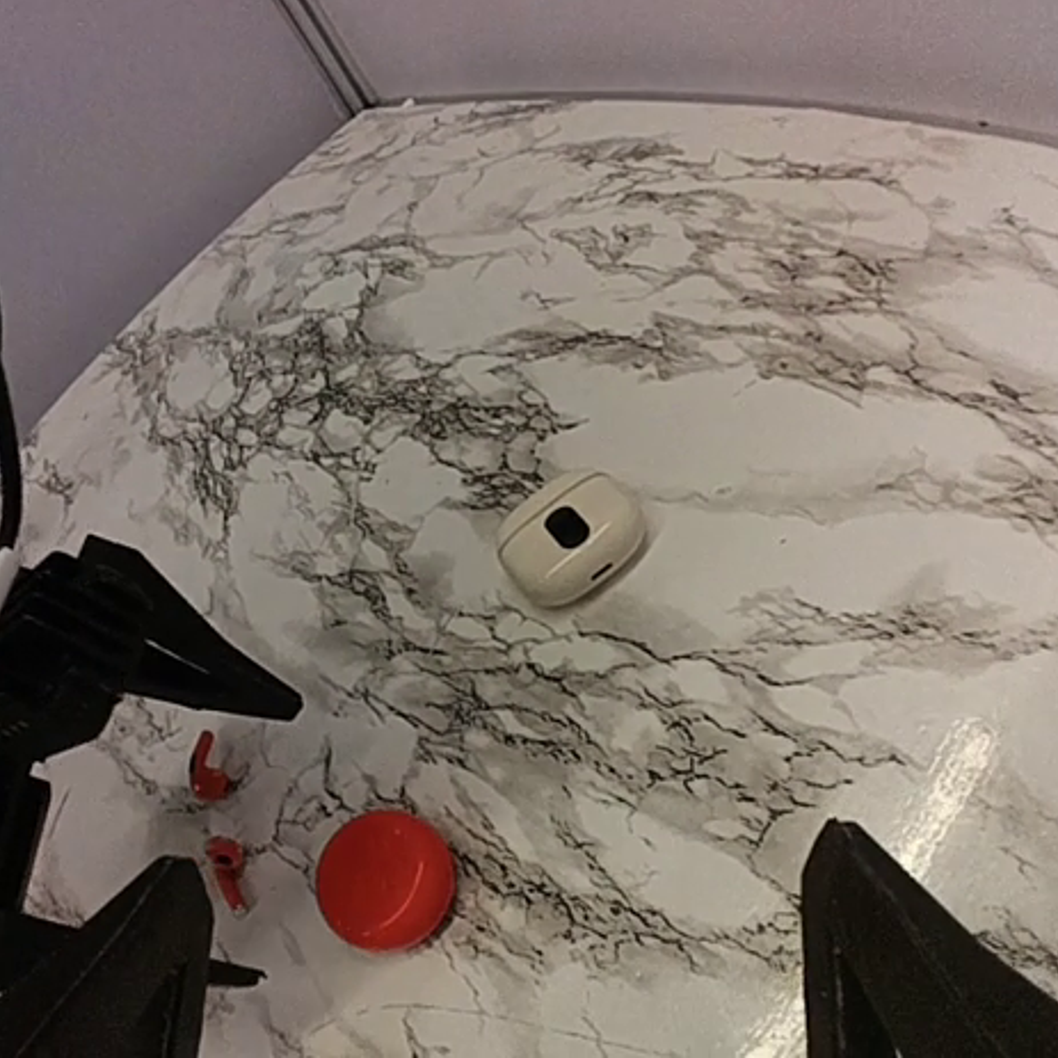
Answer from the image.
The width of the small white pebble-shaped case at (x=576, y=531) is 0.052 meters.
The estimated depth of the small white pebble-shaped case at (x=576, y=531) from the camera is 0.278 meters.
